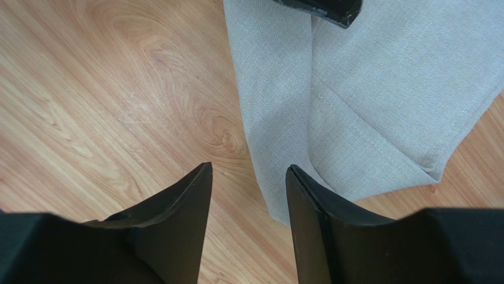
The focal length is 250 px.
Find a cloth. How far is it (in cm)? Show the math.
Pixel: (366, 96)
Endpoints: (242, 112), (484, 112)
Apparent span = 484 − 242 = 242 px
Physical span ≈ 19.7 cm
Distance from the camera = focal length × physical span ÷ apparent span = 250 × 19.7 ÷ 242 = 20.4 cm
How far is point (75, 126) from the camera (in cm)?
19.1
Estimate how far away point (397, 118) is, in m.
0.20
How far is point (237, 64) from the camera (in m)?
0.19
